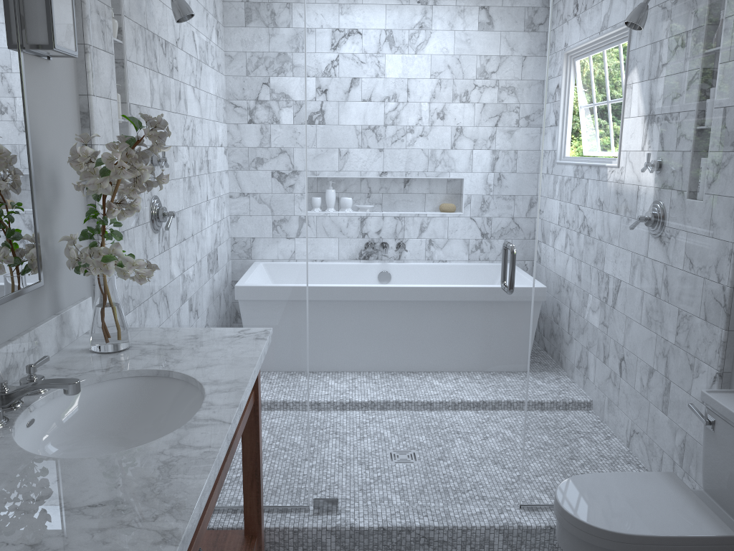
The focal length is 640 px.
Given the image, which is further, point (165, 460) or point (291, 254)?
point (291, 254)

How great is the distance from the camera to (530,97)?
22.0 feet

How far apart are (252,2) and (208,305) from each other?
3513mm

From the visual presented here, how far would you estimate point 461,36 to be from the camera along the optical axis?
268 inches

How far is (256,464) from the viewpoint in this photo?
217cm

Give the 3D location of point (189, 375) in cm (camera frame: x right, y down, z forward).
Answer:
(-49, 28, 175)

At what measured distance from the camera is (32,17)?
5.69ft

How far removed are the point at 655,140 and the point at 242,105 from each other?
4.05m

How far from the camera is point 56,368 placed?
5.89 ft

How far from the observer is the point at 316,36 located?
269 inches

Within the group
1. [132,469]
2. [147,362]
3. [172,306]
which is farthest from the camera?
[172,306]

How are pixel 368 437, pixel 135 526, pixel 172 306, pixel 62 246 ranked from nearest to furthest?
pixel 135 526 < pixel 62 246 < pixel 368 437 < pixel 172 306

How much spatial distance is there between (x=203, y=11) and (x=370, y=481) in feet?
16.3

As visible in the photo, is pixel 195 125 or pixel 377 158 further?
pixel 377 158

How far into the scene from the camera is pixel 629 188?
17.6ft

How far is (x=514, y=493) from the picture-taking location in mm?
4215

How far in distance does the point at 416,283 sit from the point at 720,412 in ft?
13.7

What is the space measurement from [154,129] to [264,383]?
3.75 metres

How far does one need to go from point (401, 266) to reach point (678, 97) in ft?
9.15

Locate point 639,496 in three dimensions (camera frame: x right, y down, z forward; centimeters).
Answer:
(83, 67, 194)

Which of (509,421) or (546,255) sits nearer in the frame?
(509,421)

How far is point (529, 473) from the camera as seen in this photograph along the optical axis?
4.39m

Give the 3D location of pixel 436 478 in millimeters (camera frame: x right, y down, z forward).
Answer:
(458, 1340, 4206)
